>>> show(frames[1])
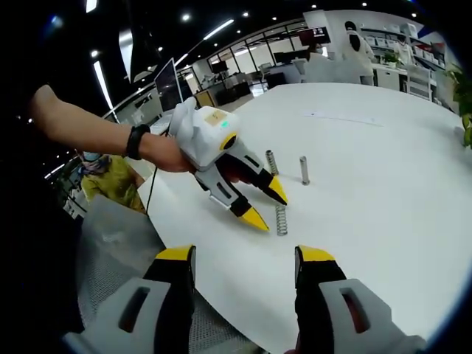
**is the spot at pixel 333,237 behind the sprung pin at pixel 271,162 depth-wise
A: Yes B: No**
B

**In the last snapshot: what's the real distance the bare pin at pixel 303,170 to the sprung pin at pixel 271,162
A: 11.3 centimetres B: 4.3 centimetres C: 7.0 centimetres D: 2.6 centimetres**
C

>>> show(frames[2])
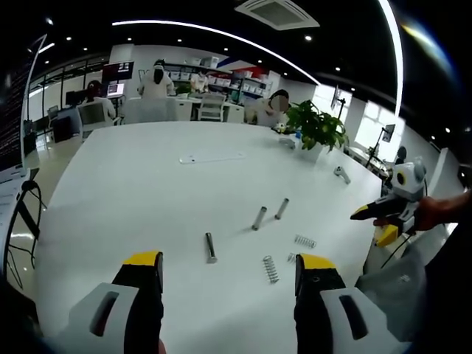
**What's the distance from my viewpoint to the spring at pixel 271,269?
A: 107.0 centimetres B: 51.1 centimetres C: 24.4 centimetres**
C

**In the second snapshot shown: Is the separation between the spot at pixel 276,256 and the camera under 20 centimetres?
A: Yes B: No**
B

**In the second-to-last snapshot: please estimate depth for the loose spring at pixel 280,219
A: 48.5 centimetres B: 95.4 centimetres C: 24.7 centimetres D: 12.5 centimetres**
C

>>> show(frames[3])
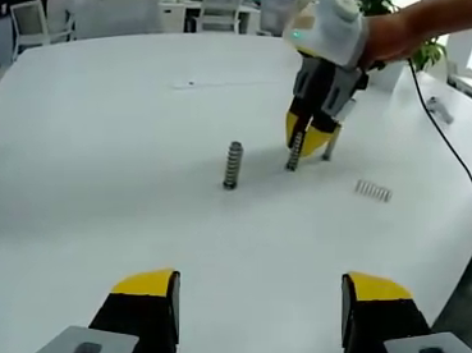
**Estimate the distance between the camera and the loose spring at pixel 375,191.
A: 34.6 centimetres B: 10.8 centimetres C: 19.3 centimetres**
A

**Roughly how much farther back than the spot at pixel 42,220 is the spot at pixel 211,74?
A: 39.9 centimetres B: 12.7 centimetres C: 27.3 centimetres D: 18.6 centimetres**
A

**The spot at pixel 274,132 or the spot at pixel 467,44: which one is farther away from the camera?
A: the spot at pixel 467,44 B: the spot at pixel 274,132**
A

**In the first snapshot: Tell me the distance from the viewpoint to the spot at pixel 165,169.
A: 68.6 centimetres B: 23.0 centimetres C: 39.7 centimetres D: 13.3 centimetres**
B

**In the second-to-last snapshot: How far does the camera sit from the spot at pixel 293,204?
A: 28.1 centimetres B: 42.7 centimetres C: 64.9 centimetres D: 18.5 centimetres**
B

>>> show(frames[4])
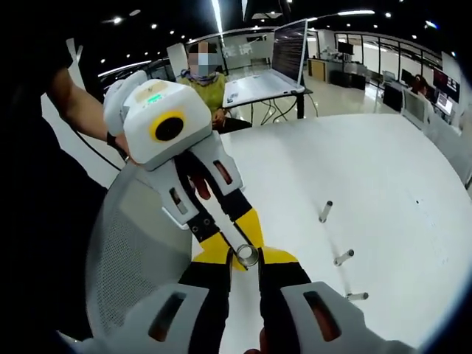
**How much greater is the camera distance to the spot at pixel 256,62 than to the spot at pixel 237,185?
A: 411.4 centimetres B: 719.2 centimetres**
A

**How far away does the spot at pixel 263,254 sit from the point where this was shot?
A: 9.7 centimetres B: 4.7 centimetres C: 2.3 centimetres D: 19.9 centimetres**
A

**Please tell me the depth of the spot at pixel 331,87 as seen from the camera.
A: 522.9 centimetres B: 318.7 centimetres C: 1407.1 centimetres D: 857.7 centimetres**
B

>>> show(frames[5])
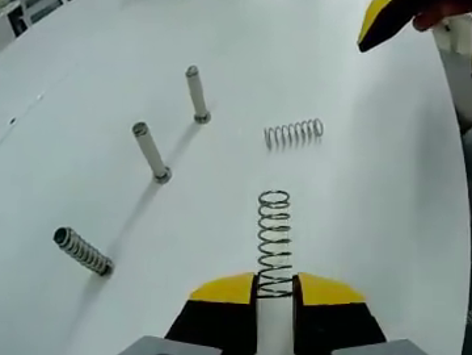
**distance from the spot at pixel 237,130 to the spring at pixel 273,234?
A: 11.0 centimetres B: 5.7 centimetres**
A

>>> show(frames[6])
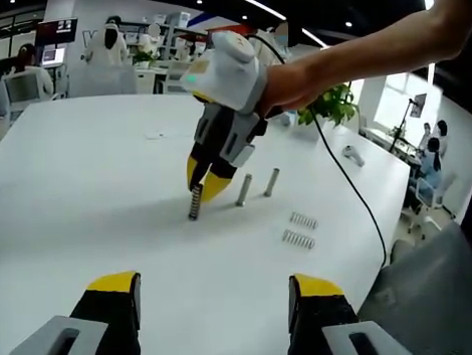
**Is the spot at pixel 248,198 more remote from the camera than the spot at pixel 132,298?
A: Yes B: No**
A

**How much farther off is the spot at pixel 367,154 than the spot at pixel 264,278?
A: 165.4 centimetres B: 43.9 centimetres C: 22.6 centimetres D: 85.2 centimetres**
D

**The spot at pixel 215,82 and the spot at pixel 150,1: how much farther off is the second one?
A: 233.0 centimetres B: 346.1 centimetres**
B

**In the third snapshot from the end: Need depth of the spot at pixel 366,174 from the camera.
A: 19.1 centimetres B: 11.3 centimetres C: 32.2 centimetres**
C

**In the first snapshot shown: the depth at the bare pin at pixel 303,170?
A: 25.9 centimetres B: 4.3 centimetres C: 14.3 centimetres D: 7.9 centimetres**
A

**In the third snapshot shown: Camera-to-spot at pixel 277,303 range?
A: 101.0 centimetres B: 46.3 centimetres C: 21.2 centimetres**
C

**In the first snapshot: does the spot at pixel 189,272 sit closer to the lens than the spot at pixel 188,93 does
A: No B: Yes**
B

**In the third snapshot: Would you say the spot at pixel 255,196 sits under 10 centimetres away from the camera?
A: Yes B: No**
B

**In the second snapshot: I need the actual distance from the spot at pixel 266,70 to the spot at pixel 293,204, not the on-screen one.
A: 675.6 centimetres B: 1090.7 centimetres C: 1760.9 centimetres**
A

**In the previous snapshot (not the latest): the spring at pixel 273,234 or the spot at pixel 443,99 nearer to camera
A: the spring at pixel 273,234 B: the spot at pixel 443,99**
A

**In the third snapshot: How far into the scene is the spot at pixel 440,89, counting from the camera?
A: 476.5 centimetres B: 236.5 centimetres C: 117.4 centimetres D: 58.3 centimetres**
C

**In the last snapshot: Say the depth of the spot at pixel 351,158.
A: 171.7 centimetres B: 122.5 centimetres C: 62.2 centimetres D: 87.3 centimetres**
D

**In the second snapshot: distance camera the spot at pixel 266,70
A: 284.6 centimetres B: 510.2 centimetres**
B

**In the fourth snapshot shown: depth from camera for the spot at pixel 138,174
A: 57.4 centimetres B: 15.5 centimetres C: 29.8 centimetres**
C

